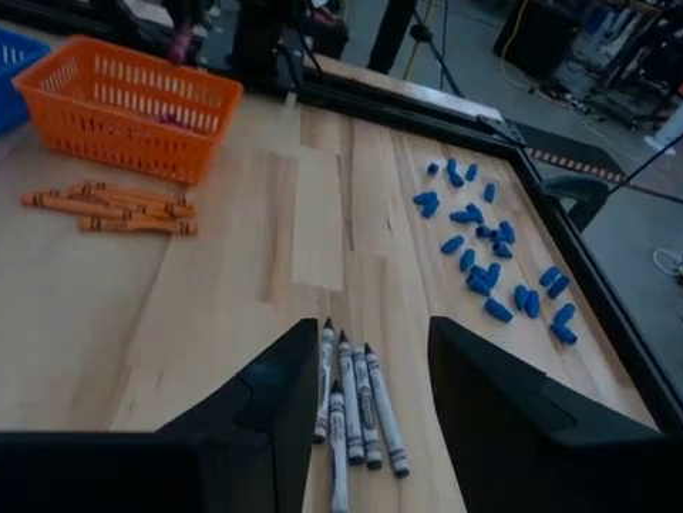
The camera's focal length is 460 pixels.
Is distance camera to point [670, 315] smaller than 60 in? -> no
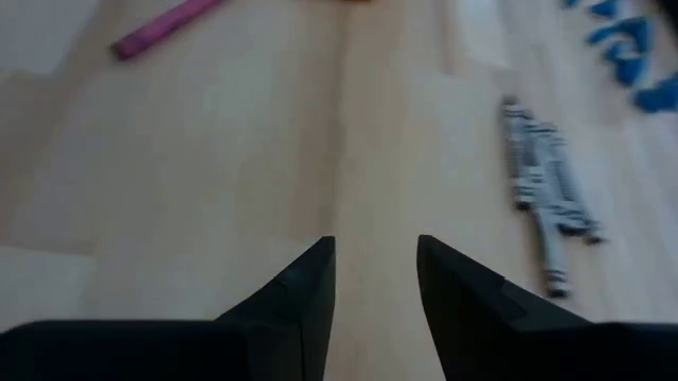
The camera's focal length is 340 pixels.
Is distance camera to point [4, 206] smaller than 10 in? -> yes
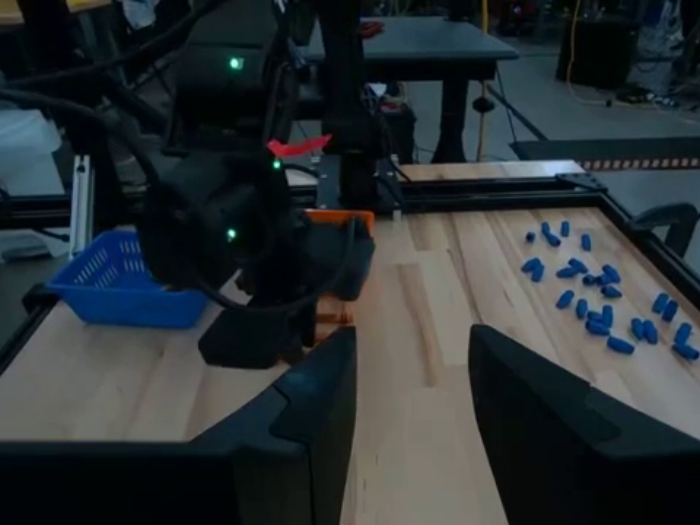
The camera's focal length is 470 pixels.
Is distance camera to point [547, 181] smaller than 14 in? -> no
